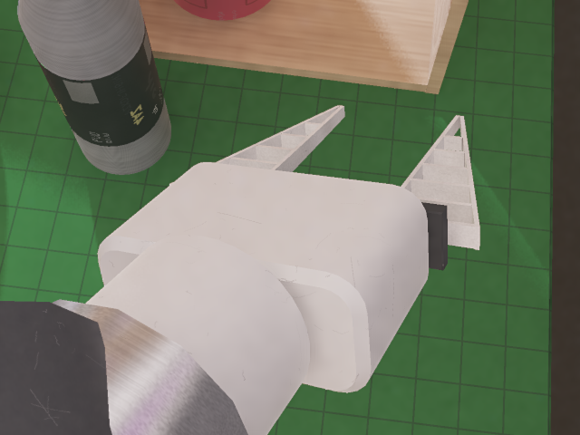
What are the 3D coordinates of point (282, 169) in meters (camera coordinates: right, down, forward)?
(-0.003, -0.019, 0.338)

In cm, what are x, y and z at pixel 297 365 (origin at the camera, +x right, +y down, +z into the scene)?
(0.2, 4.1, 23.5)

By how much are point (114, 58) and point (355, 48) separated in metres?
0.196

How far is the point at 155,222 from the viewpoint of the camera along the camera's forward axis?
26.8cm

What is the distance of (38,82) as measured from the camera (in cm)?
57.1

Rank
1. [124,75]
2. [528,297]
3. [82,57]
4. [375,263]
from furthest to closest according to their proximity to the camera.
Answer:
[528,297] → [124,75] → [82,57] → [375,263]

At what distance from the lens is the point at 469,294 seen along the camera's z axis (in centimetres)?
51.7

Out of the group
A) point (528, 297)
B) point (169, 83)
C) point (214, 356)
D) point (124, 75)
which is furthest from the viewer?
point (169, 83)

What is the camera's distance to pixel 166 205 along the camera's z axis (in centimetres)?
27.7

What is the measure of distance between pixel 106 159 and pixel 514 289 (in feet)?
0.858

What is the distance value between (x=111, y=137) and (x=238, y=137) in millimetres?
92

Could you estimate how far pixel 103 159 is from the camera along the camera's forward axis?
1.729 ft

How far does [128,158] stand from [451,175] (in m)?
0.260

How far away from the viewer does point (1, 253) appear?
1.725ft

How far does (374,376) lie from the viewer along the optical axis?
49.8cm

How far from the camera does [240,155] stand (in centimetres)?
35.1

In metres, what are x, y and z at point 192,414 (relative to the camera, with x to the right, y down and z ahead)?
(-0.021, 0.043, 0.185)

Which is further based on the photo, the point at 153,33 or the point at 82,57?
the point at 153,33

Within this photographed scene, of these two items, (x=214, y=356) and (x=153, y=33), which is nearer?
(x=214, y=356)

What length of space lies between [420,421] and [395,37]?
25.3cm

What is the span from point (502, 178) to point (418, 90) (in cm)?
8.1

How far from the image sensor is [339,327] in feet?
0.776
